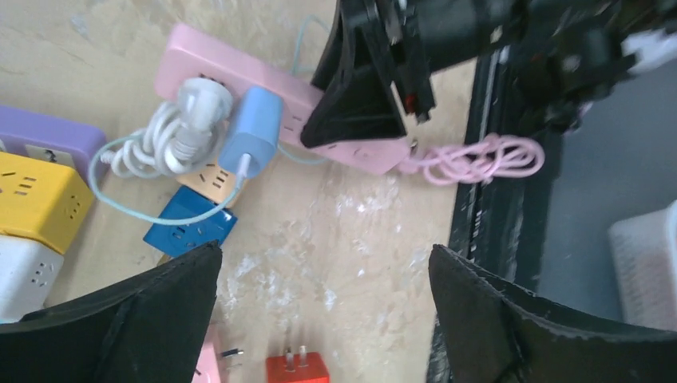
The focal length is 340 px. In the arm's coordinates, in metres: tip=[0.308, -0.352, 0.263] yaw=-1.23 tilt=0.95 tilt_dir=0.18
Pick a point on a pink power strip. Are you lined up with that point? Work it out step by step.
Pink power strip: at (198, 56)
Where the gripper would land, going straight down: (286, 235)
Gap right in the picture: about -0.067 m
Gap up in the picture: about 0.111 m
Picture right, in the arm's axes = (cos(yaw), sin(yaw)) = (cos(-1.23), sin(-1.23)) = (0.334, -0.942)
Picture up, in the arm's axes = (-sin(yaw), cos(yaw)) = (0.942, 0.334)
Move = gap right * picture right + gap up * picture up = -0.067 * (0.334, -0.942) + 0.111 * (0.942, 0.334) = (0.082, 0.100) m
Goal = tip + move = (0.308, -0.352) + (0.082, 0.100) = (0.390, -0.252) m
Distance to move = sqrt(0.082^2 + 0.100^2) = 0.129 m
Lined up (within 0.02 m)? 0.129 >= 0.02, so no
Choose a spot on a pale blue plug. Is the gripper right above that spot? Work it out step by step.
Pale blue plug: at (252, 136)
Where the gripper would land, going straight down: (286, 235)
Gap right in the picture: about -0.034 m
Gap up in the picture: about 0.063 m
Picture right, in the arm's axes = (cos(yaw), sin(yaw)) = (cos(-1.23), sin(-1.23)) = (0.334, -0.942)
Picture up, in the arm's axes = (-sin(yaw), cos(yaw)) = (0.942, 0.334)
Move = gap right * picture right + gap up * picture up = -0.034 * (0.334, -0.942) + 0.063 * (0.942, 0.334) = (0.048, 0.053) m
Goal = tip + move = (0.308, -0.352) + (0.048, 0.053) = (0.356, -0.299) m
Distance to move = sqrt(0.048^2 + 0.053^2) = 0.072 m
Lined up (within 0.02 m)? 0.072 >= 0.02, so no
